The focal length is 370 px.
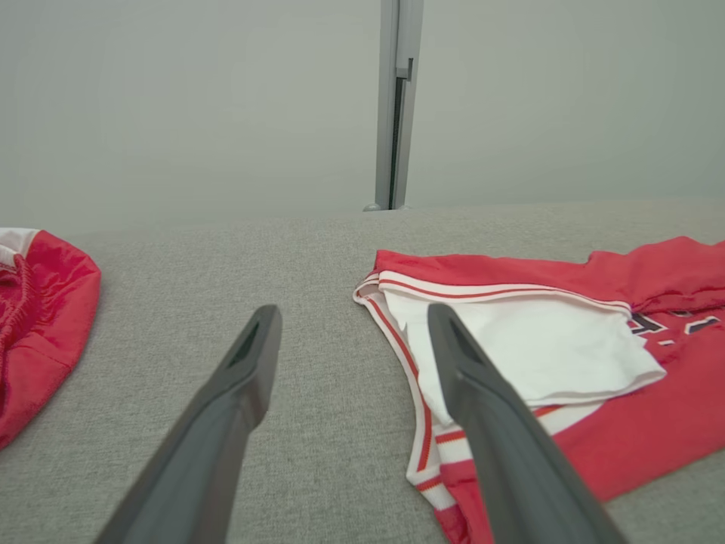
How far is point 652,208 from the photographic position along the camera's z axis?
47.1 centimetres

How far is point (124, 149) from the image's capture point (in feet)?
2.12

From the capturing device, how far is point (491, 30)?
622 millimetres

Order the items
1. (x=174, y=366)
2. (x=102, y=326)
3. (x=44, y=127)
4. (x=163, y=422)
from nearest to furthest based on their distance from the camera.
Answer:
(x=163, y=422) → (x=174, y=366) → (x=102, y=326) → (x=44, y=127)

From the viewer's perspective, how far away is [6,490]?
0.519ft

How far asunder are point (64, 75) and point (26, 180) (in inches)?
8.18

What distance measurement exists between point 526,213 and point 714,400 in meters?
0.28

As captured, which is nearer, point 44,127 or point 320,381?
point 320,381

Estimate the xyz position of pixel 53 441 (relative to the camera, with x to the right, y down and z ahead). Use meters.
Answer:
(-0.158, 0.087, 0.179)

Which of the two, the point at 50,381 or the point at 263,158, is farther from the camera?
the point at 263,158

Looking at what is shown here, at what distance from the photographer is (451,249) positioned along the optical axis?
1.117 feet

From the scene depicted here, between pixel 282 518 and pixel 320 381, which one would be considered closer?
pixel 282 518

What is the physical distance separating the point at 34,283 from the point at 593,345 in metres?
0.39

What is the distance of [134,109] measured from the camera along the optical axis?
61.6 centimetres

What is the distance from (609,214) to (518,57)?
1.224ft

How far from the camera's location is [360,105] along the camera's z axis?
2.191ft

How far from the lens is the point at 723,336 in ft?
0.76

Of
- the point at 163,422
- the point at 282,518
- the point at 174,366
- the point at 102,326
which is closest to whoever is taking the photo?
the point at 282,518

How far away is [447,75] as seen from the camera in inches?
25.66

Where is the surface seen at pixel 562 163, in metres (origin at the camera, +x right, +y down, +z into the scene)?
(0.413, -0.224, 0.765)

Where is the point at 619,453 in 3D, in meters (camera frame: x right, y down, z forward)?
(0.126, 0.089, 0.172)

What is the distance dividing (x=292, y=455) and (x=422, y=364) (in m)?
0.09

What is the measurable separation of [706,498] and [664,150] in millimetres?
864
